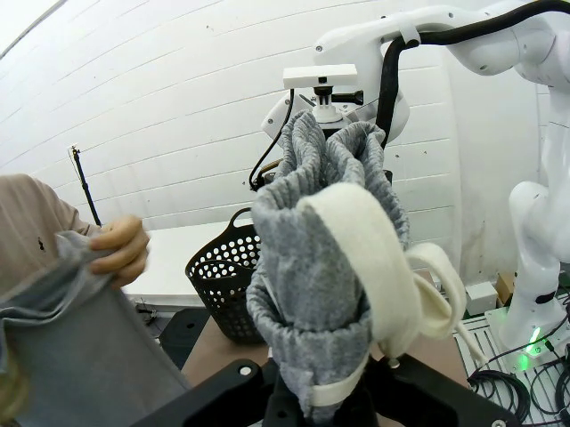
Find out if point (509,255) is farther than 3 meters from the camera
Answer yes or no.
No.
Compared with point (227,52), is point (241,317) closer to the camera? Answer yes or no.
Yes.
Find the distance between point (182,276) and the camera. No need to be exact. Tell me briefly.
The distance from the camera to point (182,276) is 1.1 meters.
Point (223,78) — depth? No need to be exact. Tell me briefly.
From the lens, point (223,78) is about 1.6 meters away.
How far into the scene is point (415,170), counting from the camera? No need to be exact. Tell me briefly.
The camera is separated from point (415,170) by 1.6 meters.
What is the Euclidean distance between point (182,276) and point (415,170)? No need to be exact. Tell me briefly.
The distance of point (182,276) from point (415,170) is about 1.3 meters.
